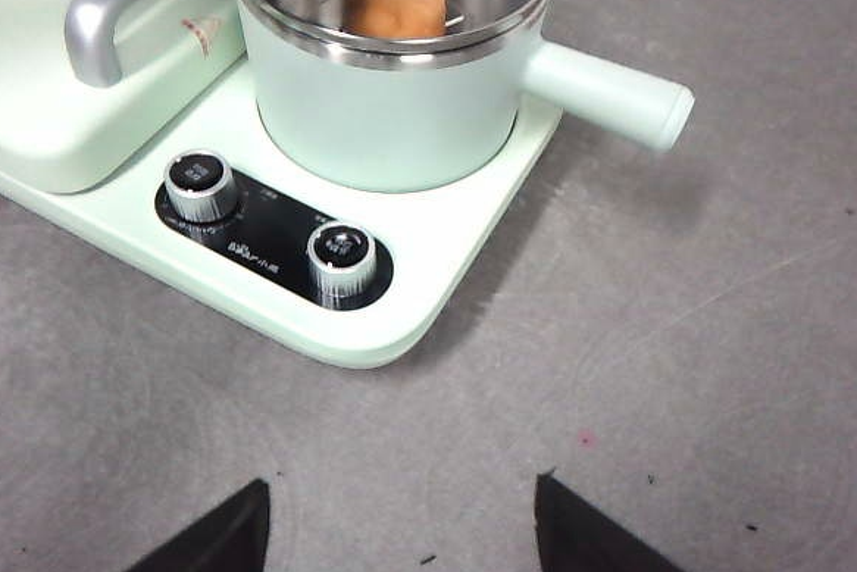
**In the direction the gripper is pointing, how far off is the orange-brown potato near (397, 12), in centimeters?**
25

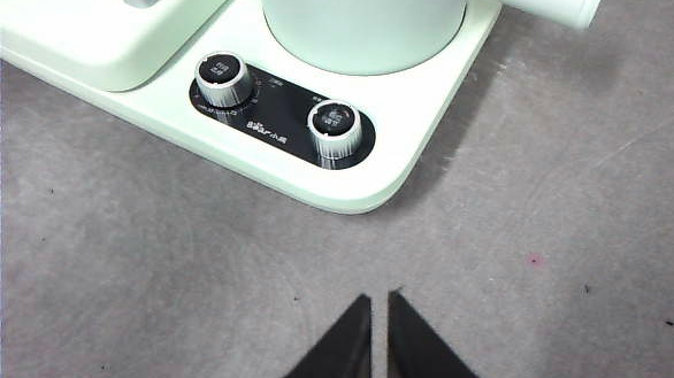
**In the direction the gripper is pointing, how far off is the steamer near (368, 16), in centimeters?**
23

